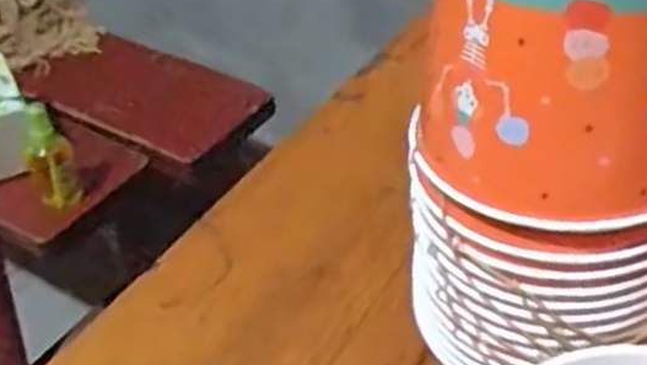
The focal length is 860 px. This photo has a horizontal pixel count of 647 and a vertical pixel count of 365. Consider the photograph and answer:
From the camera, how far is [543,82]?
14.53 inches

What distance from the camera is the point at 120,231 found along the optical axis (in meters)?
1.05

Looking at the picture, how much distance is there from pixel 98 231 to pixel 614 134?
29.97 inches

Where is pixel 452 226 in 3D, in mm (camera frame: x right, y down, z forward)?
(67, 23, 441)

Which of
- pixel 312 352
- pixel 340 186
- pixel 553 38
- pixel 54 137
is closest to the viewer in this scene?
pixel 553 38

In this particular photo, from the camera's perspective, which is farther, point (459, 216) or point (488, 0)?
point (459, 216)

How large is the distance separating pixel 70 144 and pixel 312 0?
54.6cm

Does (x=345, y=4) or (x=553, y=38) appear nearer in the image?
(x=553, y=38)

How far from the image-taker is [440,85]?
415 millimetres

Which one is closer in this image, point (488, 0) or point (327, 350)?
point (488, 0)

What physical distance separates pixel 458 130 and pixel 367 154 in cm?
25.0

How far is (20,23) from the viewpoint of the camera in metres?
1.18

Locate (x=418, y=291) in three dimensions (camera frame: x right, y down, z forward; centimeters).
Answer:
(5.8, 6.6, 52.6)

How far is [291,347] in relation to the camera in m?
0.54

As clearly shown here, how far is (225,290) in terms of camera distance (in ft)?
1.91

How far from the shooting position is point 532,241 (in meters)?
0.42

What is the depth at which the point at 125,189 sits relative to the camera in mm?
1018

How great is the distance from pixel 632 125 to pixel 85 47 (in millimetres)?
955

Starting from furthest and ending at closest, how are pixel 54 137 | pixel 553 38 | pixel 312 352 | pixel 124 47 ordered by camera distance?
pixel 124 47
pixel 54 137
pixel 312 352
pixel 553 38

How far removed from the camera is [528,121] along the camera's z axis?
38.2 centimetres

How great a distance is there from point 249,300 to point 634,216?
268 millimetres

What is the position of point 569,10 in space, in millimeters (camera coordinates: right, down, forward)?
(104, -73, 350)

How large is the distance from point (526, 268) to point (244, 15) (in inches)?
40.76
